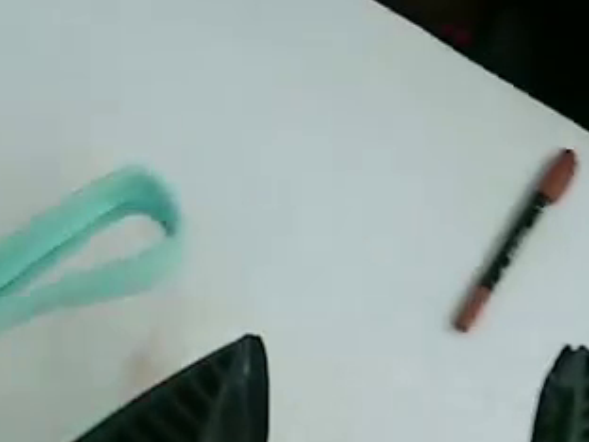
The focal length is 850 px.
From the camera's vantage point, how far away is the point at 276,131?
47.6cm

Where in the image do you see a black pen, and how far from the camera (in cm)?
(514, 242), 43.7 cm

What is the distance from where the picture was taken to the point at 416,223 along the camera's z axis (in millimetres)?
447

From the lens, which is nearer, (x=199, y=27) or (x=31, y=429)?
(x=31, y=429)

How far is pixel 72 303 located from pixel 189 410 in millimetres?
310

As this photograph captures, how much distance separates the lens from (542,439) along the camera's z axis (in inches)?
4.59

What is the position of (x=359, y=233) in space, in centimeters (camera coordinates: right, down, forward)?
(3.4, 0.6, 44.3)

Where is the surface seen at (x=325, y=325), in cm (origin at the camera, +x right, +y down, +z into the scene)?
(1.5, 5.1, 41.3)

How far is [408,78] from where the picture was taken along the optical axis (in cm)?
50.1

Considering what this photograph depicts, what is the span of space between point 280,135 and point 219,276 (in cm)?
9.5

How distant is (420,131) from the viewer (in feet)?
1.58

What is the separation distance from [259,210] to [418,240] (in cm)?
8.5

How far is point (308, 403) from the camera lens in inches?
15.45

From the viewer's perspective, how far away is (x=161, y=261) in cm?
42.7

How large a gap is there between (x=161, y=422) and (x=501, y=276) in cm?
33.8

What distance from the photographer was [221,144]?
1.539 ft
